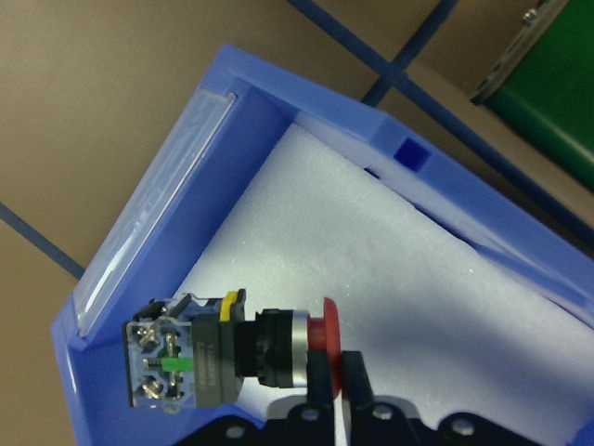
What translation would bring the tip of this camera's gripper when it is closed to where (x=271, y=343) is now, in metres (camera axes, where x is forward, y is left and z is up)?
(0.007, 0.023, 0.011)

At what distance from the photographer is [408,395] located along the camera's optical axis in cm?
26.4

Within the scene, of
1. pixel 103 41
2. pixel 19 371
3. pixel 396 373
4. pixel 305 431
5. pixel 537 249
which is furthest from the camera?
pixel 19 371

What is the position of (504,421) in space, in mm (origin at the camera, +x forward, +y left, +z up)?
(260, -124, -119)

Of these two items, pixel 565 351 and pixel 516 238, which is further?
pixel 565 351

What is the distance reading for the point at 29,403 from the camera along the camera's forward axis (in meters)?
0.323

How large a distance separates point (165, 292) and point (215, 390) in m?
0.114

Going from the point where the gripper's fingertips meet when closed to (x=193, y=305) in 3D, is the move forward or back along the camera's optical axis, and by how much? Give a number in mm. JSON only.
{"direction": "forward", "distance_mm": 28}

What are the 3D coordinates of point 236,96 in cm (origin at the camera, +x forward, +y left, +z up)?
(21.9, 3.2, 6.5)

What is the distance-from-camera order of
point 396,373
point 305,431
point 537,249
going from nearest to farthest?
1. point 305,431
2. point 537,249
3. point 396,373

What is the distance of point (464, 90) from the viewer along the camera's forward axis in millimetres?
273

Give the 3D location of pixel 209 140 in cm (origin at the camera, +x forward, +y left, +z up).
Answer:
(22.4, 4.7, 4.4)

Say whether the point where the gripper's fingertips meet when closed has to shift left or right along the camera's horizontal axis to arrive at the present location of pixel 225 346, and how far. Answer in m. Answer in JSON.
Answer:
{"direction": "left", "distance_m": 0.041}

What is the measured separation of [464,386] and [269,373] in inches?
5.95

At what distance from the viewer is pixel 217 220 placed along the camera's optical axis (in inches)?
10.30

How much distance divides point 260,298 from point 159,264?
64 mm

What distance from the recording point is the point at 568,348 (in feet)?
0.830

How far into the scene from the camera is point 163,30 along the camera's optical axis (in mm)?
284

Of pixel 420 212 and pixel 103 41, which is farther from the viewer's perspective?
pixel 103 41

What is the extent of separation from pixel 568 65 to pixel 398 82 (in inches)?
3.94

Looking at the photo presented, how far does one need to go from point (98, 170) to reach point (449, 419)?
273 mm

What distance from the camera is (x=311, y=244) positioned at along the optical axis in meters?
0.262

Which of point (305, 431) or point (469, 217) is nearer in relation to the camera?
point (305, 431)

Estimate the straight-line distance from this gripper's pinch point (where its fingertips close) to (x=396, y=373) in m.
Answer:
0.118

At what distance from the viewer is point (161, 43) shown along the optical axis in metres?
0.285

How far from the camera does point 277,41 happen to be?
0.279 meters

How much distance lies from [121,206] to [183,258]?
7.5 cm
